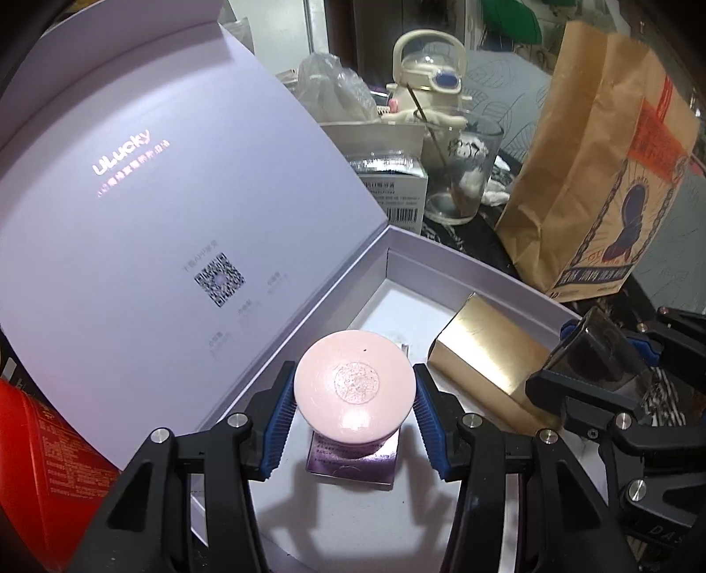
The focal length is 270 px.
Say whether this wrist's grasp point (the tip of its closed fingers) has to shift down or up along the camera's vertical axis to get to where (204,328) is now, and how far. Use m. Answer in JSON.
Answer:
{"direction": "up", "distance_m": 0.021}

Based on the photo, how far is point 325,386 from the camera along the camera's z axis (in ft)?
0.33

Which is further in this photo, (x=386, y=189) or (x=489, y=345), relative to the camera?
(x=386, y=189)

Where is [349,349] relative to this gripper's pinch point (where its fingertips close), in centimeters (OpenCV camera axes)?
(-0.1, -1.3, -1.9)

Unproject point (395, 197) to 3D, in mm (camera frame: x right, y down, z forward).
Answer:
(37, -86, 218)

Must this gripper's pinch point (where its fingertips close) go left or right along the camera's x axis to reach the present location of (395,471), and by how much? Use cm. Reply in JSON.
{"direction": "right", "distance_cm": 2.6}

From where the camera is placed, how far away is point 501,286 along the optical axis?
0.16 m

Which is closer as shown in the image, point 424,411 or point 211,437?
point 211,437

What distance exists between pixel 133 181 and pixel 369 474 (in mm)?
195

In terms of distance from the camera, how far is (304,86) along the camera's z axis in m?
0.20

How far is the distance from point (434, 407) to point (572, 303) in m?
0.22

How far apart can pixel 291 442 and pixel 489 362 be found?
13.0cm

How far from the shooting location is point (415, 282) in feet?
0.68

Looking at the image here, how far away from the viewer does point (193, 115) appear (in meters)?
0.10

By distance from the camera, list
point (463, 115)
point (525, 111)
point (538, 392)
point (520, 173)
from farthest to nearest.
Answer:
point (525, 111)
point (463, 115)
point (520, 173)
point (538, 392)

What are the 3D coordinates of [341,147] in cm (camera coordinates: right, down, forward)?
(-0.9, -12.6, 20.2)

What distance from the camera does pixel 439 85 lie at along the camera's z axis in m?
0.22

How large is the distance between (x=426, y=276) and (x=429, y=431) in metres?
0.13

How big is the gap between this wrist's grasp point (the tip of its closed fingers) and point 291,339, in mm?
35

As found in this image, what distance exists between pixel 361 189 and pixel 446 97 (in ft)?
0.64

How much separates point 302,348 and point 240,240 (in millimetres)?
69

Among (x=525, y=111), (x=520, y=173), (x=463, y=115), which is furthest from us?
(x=525, y=111)

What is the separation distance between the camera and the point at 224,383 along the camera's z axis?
0.376 feet

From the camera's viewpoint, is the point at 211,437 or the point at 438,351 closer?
the point at 211,437

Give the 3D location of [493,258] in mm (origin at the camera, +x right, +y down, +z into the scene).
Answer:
(140, -40, 239)

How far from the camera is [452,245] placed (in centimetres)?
25.0

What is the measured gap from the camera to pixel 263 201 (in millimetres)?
129
